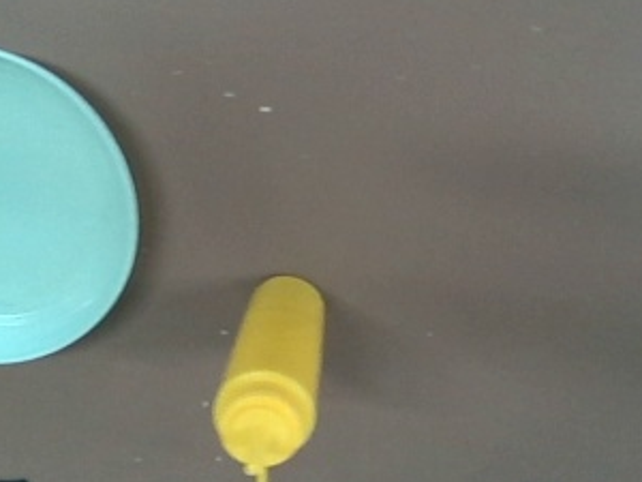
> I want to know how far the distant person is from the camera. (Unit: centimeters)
Distant person not visible.
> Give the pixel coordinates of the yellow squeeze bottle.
(270,371)
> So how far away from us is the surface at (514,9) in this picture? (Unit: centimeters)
46.3
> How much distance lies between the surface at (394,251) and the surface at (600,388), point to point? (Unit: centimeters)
16.3
